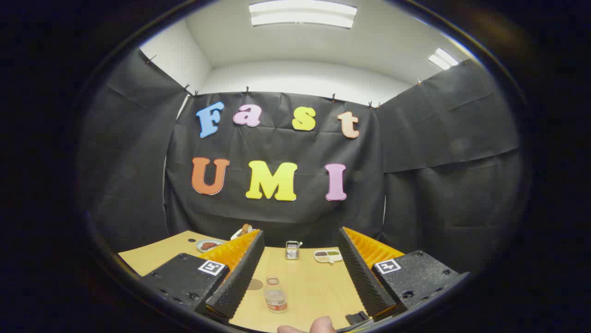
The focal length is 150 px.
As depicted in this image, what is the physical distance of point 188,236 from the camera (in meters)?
0.763

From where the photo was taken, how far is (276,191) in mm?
1032

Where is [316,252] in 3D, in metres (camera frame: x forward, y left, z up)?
(0.756, -0.097, -0.531)

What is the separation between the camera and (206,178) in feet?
3.358

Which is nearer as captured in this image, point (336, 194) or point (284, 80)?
point (336, 194)

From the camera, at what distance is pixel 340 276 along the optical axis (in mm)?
491

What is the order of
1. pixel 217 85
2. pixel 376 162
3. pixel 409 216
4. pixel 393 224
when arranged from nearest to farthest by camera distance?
pixel 409 216, pixel 393 224, pixel 376 162, pixel 217 85

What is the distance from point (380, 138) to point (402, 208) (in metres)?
0.697

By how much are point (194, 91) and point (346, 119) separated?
181.7cm

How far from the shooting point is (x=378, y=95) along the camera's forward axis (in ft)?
4.427

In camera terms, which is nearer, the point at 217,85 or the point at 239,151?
the point at 239,151

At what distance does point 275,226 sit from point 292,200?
237 mm

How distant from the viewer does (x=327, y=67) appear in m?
1.440

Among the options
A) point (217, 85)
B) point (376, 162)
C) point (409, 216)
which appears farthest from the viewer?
point (217, 85)

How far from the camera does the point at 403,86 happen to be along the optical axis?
4.772 feet

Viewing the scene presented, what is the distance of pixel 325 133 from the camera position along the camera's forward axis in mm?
1171

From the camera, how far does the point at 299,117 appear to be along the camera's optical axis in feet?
3.919

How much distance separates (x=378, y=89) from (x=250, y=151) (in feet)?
5.482

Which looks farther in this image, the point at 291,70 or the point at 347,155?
the point at 291,70

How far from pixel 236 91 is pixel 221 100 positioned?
0.186 metres

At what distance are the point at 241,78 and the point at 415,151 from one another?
1.893 m

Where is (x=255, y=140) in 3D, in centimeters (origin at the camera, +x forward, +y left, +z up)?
(112.0, 34.6, 28.0)

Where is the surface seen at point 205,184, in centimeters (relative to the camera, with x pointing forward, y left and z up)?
(101.1, 73.7, -10.7)
